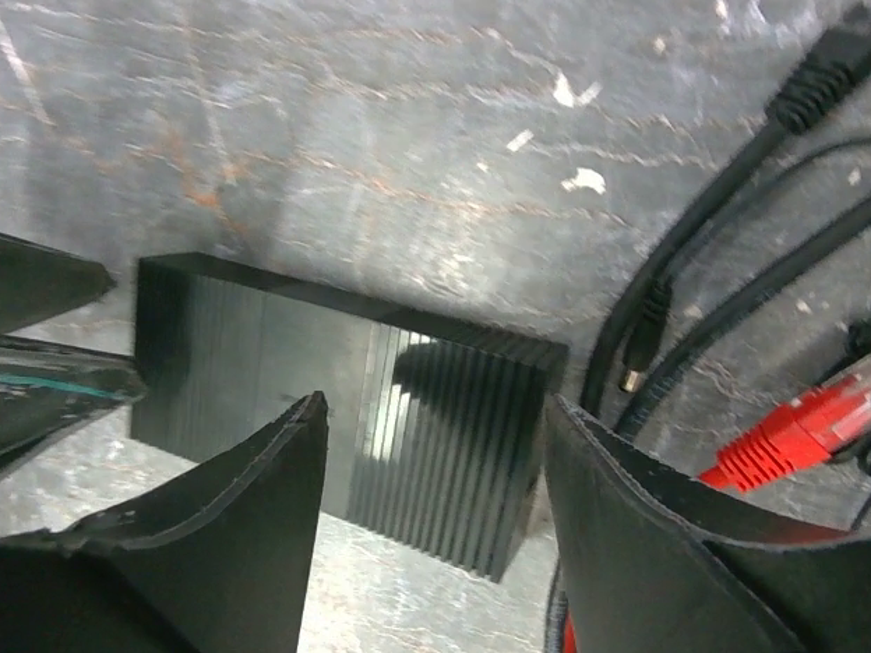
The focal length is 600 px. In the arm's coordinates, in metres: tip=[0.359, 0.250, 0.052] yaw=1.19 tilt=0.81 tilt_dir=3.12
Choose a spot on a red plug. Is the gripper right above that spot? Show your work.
Red plug: pixel (839, 410)
Where the gripper would land: (456, 392)
Error right in the picture ≈ 0.091 m
Error up in the picture ≈ 0.002 m
Picture right, in the arm's axes = (cos(yaw), sin(yaw)) = (cos(1.19), sin(1.19)) = (0.372, 0.928)
Picture up, in the arm's axes = (-sin(yaw), cos(yaw)) = (-0.928, 0.372)
Move = error right · picture right + error up · picture up = 0.091 · (0.372, 0.928) + 0.002 · (-0.928, 0.372) = (0.032, 0.085) m
New position = tip + move = (0.359, 0.250) + (0.032, 0.085) = (0.391, 0.335) m
Distance to move = √(0.032² + 0.085²) = 0.091 m
Lined up (within 0.02 m)? 0.091 ≥ 0.02, so no
